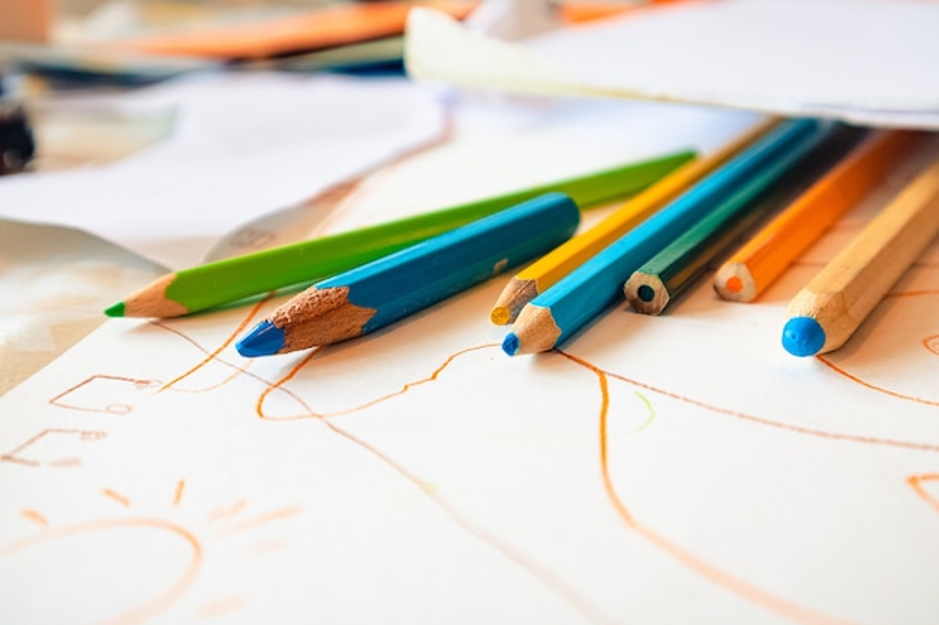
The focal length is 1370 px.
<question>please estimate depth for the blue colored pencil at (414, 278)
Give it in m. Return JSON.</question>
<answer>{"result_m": 0.29}</answer>
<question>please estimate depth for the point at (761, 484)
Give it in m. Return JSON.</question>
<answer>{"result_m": 0.24}</answer>
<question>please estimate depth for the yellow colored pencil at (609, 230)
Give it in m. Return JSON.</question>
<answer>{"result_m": 0.32}</answer>
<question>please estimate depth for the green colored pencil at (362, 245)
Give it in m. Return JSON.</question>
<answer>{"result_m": 0.31}</answer>
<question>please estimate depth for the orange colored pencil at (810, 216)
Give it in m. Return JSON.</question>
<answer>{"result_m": 0.33}</answer>
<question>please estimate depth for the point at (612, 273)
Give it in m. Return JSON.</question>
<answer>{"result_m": 0.29}</answer>
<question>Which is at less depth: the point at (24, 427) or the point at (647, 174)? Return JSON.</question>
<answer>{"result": "point at (24, 427)"}</answer>
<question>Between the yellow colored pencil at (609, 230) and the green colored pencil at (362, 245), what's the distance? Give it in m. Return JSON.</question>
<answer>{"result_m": 0.06}</answer>
